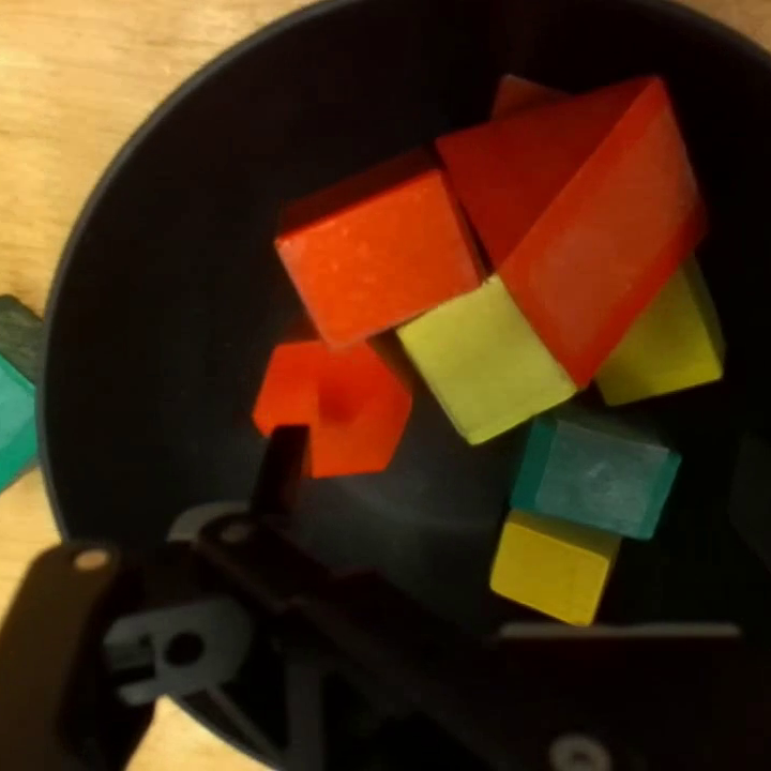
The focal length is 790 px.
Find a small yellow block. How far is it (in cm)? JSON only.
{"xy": [556, 568], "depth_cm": 19.4}
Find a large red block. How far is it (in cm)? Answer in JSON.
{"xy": [602, 245], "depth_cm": 15.1}
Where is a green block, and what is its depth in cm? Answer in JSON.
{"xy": [602, 472], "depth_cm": 18.6}
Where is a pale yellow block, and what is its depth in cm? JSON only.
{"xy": [488, 359], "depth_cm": 16.8}
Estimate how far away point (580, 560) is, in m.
0.191
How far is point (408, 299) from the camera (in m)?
0.164
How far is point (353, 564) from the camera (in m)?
0.213
